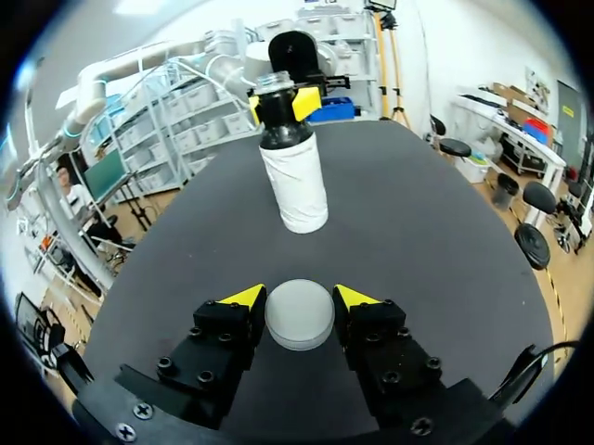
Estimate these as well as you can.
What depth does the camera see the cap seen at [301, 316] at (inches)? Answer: 4 in
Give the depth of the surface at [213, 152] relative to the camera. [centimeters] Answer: 203 cm
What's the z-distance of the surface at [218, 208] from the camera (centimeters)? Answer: 35 cm
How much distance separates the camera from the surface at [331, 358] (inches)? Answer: 5 in
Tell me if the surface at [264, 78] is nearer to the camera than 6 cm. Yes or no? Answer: no
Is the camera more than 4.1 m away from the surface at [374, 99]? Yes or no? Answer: no
